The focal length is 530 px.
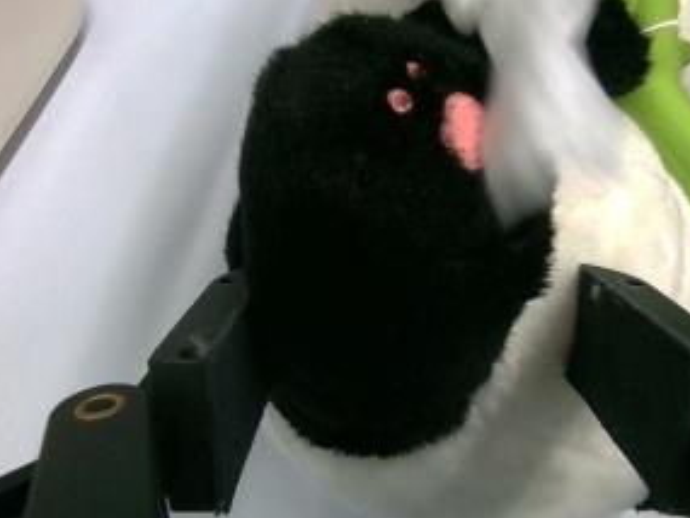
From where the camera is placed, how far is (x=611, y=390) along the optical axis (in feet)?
0.254

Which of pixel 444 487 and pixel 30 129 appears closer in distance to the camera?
pixel 444 487

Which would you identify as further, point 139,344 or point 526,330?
point 139,344

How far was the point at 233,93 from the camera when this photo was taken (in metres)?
0.244

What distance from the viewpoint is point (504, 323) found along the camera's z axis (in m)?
0.073

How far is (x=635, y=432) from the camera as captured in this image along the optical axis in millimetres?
71

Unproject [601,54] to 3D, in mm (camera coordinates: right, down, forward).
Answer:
(54, -43, 107)

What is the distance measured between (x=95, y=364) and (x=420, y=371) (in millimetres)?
156

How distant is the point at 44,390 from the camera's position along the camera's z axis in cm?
18.8

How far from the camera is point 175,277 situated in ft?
0.678

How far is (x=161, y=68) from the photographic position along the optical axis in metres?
0.247

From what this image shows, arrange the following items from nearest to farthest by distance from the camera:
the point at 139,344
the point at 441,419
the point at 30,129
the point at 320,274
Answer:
the point at 320,274 → the point at 441,419 → the point at 139,344 → the point at 30,129

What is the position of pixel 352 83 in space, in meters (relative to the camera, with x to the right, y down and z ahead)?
(0.001, -0.020, 0.060)

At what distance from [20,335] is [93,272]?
33 mm

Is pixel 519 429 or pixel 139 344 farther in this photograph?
pixel 139 344

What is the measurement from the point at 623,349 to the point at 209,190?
182 mm

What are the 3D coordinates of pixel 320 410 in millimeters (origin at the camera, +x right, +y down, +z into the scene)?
(-4, 25, 87)

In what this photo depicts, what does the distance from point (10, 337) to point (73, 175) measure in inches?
2.74

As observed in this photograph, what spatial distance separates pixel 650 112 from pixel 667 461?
0.279 ft

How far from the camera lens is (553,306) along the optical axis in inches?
3.44

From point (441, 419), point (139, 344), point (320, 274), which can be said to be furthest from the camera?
point (139, 344)

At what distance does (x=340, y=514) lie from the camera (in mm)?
174

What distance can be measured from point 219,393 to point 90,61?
0.231 meters
